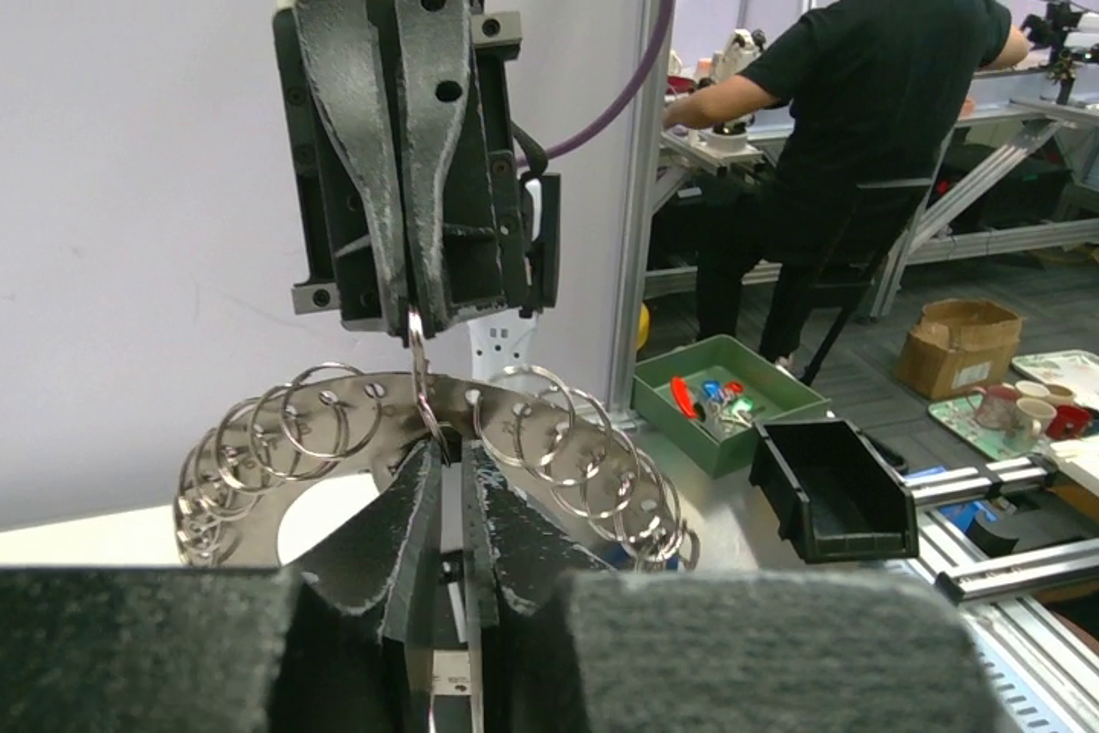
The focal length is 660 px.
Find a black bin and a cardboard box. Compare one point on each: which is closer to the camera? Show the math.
Black bin: pixel (841, 503), depth ≈ 78.8 cm
Cardboard box: pixel (963, 339), depth ≈ 219.1 cm
Depths: 78.8 < 219.1
Closer: black bin
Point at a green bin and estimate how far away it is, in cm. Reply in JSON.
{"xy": [716, 359], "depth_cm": 102.8}
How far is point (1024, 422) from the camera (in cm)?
205.5
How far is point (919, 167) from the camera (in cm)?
154.9
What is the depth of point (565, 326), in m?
0.889
